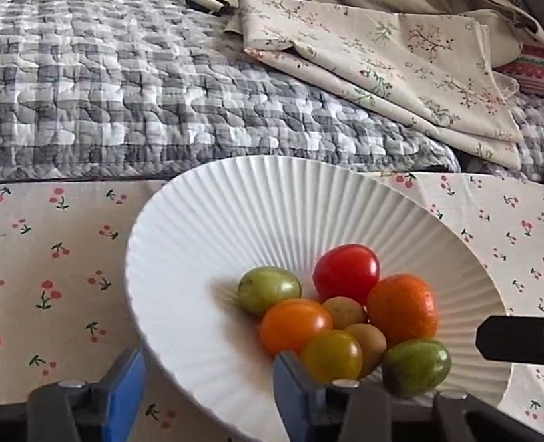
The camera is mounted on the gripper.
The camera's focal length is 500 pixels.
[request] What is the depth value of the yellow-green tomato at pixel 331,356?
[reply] About 21.0 cm.
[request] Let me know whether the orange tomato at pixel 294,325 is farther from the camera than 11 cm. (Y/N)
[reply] Y.
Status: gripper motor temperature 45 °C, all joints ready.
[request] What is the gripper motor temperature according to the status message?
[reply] 45 °C
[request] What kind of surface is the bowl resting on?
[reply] A pale cloth with a cherry print
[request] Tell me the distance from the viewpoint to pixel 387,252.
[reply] About 31.0 cm.
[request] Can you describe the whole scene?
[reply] A ridged white bowl holds a small pile of red, orange, yellow, green and brown rounded items that look like tomatoes and other small fruits. It sits on a pale cloth printed with cherries, with a grey quilted fabric and a folded floral cloth behind it. Dark gripper parts with blue-grey tips reach in from the bottom edge.
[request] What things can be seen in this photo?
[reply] Ridged white bowl, small colourful fruits or tomatoes, patterned cloths, gripper parts
